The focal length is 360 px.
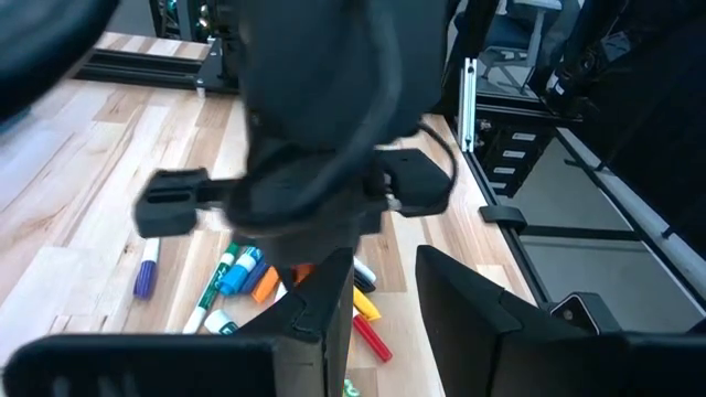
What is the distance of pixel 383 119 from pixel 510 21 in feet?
8.319

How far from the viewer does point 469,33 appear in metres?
0.558

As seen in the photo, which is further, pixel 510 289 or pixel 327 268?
pixel 510 289

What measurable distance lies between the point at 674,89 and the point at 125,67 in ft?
8.422

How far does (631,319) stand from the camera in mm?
1501

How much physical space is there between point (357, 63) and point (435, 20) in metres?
0.029

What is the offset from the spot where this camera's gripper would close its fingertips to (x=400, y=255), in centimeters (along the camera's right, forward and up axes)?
(4.1, 29.1, -4.1)

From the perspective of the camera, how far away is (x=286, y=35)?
103mm

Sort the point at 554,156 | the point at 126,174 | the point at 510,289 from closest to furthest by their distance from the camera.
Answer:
the point at 510,289 → the point at 126,174 → the point at 554,156

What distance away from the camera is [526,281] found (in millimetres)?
403

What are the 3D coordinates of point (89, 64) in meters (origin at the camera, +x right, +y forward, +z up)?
(-0.419, 0.558, 0.217)

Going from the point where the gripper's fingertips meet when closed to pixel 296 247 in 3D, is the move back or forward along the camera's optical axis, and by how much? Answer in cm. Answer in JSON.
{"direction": "forward", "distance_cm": 5.7}

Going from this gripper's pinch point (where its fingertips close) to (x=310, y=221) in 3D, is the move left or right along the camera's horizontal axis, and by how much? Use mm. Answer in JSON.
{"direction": "left", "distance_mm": 29}

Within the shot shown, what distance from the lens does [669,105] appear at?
6.474 ft

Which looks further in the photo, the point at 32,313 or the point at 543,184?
the point at 543,184

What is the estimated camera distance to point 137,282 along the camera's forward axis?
31.7 centimetres

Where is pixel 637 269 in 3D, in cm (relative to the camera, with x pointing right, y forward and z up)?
(137.8, 172.8, -33.2)

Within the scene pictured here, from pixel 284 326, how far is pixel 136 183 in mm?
431

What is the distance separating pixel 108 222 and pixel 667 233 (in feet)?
8.275

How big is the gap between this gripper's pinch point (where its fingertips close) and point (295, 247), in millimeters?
69

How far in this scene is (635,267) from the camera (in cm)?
173.9

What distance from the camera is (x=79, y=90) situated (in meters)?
0.529

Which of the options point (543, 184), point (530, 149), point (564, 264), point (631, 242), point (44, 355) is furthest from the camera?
point (543, 184)

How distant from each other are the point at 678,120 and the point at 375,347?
2.441m

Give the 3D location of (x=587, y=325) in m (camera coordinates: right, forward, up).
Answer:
(0.209, 0.318, -0.112)

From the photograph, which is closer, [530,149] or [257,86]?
[257,86]

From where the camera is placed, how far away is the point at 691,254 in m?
1.831
